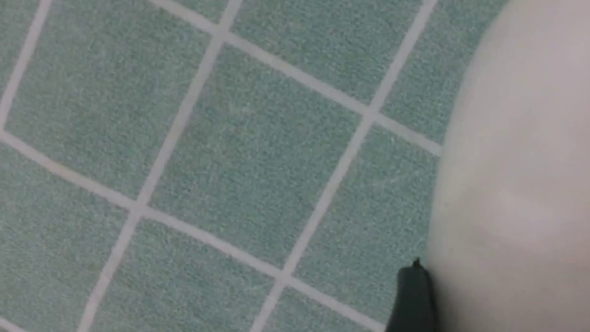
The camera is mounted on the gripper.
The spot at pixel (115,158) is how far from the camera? I'd say 5.8 inches.
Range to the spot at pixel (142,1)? I'd estimate 5.5 inches.
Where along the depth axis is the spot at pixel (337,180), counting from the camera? The depth is 5.6 inches.
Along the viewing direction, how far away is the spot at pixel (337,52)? Around 5.4 inches.
